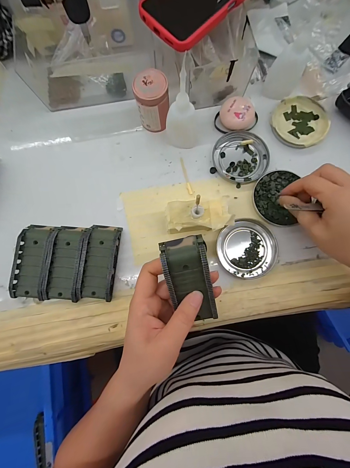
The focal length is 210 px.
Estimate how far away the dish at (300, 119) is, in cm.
31.5
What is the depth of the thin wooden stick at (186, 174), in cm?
30.8
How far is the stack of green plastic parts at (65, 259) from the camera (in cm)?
28.3
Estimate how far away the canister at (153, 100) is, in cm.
29.5
